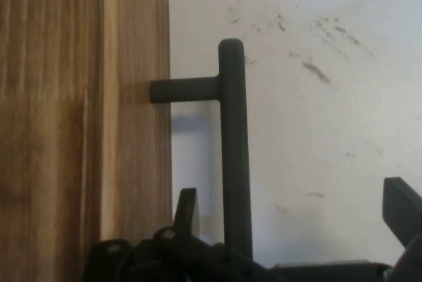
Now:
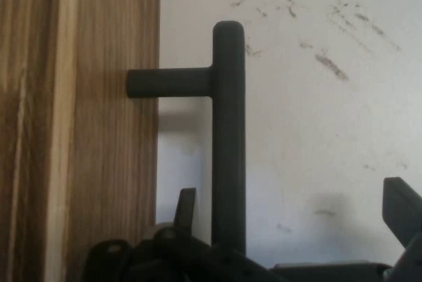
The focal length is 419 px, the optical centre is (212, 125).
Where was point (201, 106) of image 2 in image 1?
[207, 109]
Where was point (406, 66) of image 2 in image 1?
[378, 69]
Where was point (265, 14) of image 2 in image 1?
[259, 29]
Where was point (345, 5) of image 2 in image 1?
[326, 19]
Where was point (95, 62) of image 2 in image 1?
[130, 76]
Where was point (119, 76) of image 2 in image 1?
[145, 86]
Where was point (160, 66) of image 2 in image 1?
[171, 75]
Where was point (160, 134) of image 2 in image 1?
[173, 133]
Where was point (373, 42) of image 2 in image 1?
[350, 50]
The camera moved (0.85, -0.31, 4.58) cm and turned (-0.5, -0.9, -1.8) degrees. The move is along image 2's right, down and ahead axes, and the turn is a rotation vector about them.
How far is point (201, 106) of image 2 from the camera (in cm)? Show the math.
Same point in image 1: (207, 109)
Lens distortion: small
Without the rotation = (207, 109) rotated by (0.5, 0.9, 1.8) degrees = (214, 105)
Shift in x = 214 - 201 = 13 px
Pixels from centre = 214 - 212 = 2 px
Depth = (focal length * move right - pixels from centre * move ahead) / shift = (419 * 0.85 - 2 * 4.58) / 13 = (356.15 - 9.16) / 13 = 346.99 / 13 = 26.7 cm
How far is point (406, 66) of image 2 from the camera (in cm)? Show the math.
Same point in image 1: (378, 69)
Lens distortion: small
Without the rotation = (378, 69) rotated by (0.5, 0.9, 1.8) degrees = (388, 70)
Shift in x = 388 - 406 = -18 px
Pixels from centre = 388 - 212 = 176 px
Depth = (focal length * move right - pixels from centre * move ahead) / shift = (419 * 0.85 - 176 * 4.58) / (-18) = (356.15 - 806.08) / (-18) = -449.93 / (-18) = 25.0 cm
